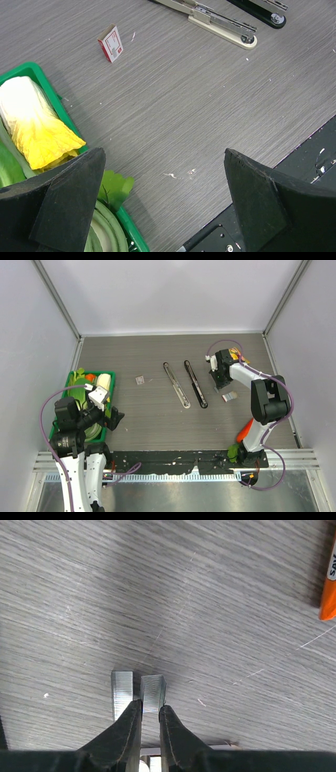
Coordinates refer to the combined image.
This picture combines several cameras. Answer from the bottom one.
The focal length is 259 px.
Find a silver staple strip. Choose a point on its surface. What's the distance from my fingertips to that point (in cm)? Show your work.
Where the fingertips would meet: pixel (150, 708), depth: about 14.9 cm
Silver staple strip: pixel (154, 690), depth: about 15.1 cm
Ahead = object depth - fingertip depth = 15.1 - 14.9 = 0.2 cm
Right of the fingertips: about 0.2 cm
Down from the fingertips: about -1.0 cm
Straight-line distance = sqrt(ahead^2 + right^2 + down^2) = sqrt(0.2^2 + 0.2^2 + (-1.0)^2) = 1.0 cm
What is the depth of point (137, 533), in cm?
11.5
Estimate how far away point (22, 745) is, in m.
0.170
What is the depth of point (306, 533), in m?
0.121
